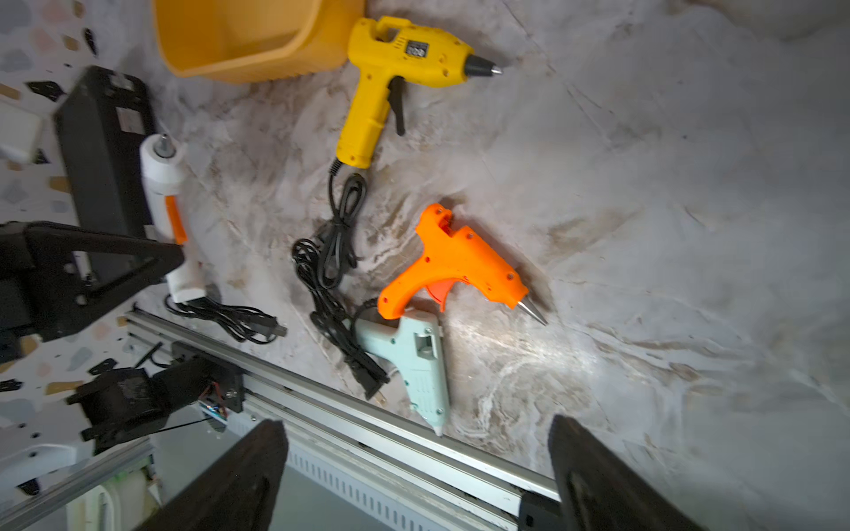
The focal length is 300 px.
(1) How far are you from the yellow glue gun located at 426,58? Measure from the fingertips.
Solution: 9.1 in
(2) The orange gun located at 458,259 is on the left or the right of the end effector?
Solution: right
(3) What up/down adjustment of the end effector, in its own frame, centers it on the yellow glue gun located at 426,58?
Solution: up 4.6 in
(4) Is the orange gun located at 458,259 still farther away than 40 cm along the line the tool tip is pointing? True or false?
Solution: false
